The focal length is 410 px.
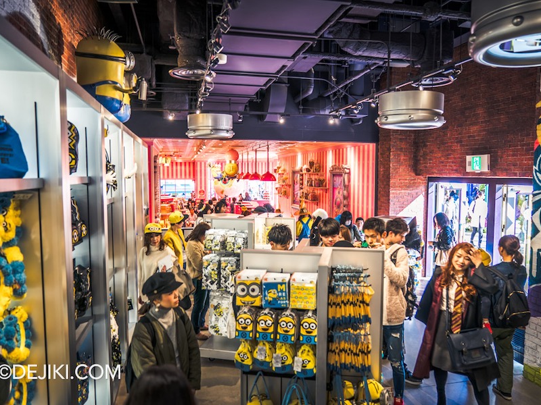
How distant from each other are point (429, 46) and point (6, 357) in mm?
6250

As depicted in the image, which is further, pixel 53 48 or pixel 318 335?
pixel 53 48

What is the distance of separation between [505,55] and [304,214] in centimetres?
560

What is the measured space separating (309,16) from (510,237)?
3.10m

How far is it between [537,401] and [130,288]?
16.0ft

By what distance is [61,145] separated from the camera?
2137mm

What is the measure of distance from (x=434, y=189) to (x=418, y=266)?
1942mm

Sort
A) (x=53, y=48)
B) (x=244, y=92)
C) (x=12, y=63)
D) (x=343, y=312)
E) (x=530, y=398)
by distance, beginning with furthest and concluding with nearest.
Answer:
(x=244, y=92) > (x=530, y=398) > (x=53, y=48) > (x=343, y=312) > (x=12, y=63)

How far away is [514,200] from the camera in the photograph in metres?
6.50

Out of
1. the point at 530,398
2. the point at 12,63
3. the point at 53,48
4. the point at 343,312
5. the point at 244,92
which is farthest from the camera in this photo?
the point at 244,92

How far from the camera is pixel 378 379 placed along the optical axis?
3.32 metres

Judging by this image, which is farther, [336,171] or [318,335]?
[336,171]

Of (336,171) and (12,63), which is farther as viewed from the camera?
(336,171)

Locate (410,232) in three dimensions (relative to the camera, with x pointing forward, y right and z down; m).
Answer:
(7.00, 2.42, 0.52)

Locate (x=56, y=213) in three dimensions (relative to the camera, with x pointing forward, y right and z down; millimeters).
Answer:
(2112, -1095, 57)

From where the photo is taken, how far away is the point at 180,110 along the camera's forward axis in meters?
7.72

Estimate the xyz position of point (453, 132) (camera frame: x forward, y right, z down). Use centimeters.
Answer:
(777, 350, -134)

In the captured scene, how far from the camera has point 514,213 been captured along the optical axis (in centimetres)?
651

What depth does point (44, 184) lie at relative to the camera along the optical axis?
210 cm

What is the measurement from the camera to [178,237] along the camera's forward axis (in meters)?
6.01

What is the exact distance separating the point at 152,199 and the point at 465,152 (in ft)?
26.2

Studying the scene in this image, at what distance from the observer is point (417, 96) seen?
351 cm

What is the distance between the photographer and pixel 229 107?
7.81 m
